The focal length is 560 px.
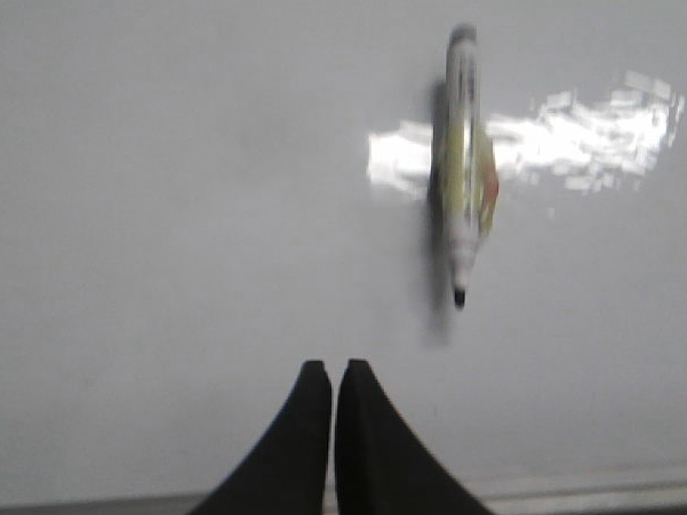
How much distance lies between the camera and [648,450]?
0.802 feet

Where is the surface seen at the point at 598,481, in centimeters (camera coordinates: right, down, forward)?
(10.5, 9.3, 24.0)

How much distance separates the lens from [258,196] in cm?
27.7

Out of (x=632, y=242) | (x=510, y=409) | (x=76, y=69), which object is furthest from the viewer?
(x=76, y=69)

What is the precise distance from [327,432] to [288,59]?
254 mm

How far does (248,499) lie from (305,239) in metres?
0.206

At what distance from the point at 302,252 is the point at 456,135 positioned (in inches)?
3.55

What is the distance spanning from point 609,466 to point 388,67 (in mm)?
217

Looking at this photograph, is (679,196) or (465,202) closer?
(465,202)

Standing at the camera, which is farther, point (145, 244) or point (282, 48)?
point (282, 48)

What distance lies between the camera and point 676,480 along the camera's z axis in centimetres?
23.9

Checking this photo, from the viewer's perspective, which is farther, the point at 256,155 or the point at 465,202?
the point at 256,155

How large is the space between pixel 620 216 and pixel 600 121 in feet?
0.172

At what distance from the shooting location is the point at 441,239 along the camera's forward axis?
0.272 meters

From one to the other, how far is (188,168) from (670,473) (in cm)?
25.6

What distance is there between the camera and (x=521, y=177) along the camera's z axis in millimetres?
282

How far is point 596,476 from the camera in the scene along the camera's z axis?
241 millimetres

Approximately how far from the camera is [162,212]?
273 millimetres

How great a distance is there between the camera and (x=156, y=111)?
0.290 meters

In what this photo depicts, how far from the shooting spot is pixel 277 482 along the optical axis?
0.073m

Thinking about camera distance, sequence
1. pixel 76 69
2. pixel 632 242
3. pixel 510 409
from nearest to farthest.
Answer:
pixel 510 409, pixel 632 242, pixel 76 69

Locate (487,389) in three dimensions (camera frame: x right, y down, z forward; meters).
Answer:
(0.063, 0.058, 0.251)

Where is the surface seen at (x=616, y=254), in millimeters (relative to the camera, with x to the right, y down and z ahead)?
(129, -2, 271)
